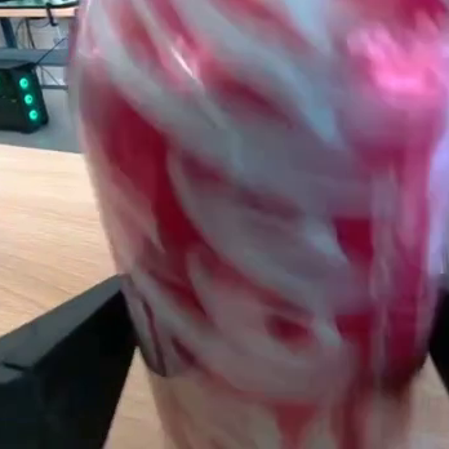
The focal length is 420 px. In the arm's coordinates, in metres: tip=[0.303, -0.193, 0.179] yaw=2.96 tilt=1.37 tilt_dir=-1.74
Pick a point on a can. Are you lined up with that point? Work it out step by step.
Can: pixel (275, 190)
Spot straight below the gripper: (287, 400)
Error right in the picture ≈ -0.003 m
Error up in the picture ≈ -0.029 m (as if seen from straight overhead; perspective puts the point's pixel above the landing spot)
Picture right, in the arm's axes = (cos(yaw), sin(yaw)) = (cos(2.96), sin(2.96)) = (-0.984, 0.181)
Picture up, in the arm's axes = (-sin(yaw), cos(yaw)) = (-0.181, -0.984)
Move = error right · picture right + error up · picture up = -0.003 · (-0.984, 0.181) + (-0.029) · (-0.181, -0.984) = (0.008, 0.028) m
Target = tip + move = (0.303, -0.193) + (0.008, 0.028) = (0.311, -0.165) m
Length of the move = √(0.008² + 0.028²) = 0.029 m
Lined up (within 0.02 m)? 0.029 ≥ 0.02, so no
